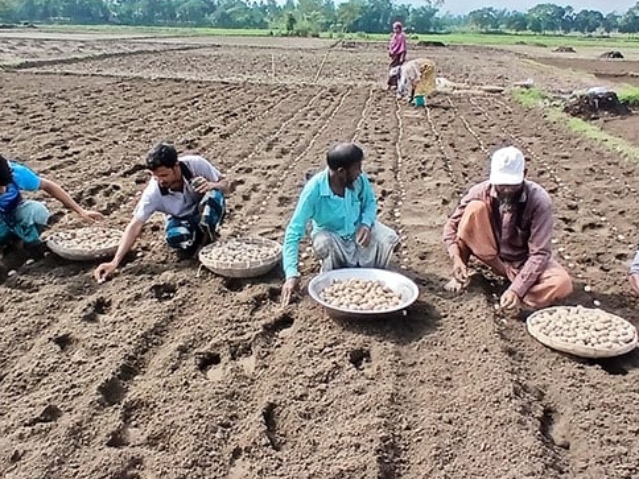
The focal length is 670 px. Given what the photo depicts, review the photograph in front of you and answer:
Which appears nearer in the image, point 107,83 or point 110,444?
point 110,444

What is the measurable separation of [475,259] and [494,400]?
5.65 feet

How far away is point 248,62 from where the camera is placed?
25.3m

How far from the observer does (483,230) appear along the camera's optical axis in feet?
14.9

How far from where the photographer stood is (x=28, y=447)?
9.88 ft

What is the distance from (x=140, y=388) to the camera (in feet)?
11.4

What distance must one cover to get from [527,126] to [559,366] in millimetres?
8578

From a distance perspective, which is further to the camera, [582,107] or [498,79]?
[498,79]

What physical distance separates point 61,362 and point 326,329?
4.93 ft

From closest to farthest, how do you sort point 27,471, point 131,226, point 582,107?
point 27,471, point 131,226, point 582,107

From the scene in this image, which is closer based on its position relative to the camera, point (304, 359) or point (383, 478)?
point (383, 478)

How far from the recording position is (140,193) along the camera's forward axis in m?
6.75

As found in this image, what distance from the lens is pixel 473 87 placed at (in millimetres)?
17474

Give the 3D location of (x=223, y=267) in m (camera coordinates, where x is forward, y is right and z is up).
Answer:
(4.54, -0.64, -0.18)

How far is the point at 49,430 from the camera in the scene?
3.12 metres

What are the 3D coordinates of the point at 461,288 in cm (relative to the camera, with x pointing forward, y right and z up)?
(460, 97, -33)

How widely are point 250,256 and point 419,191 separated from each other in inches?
121

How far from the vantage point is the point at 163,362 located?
370 cm

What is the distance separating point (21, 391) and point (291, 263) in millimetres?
1675

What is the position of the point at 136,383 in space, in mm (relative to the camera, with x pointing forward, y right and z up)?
(3535, -951, -745)

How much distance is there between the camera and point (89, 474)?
9.38 ft

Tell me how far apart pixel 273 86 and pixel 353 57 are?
1497cm

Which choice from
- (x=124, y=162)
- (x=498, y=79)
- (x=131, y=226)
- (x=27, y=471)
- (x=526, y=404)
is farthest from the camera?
(x=498, y=79)
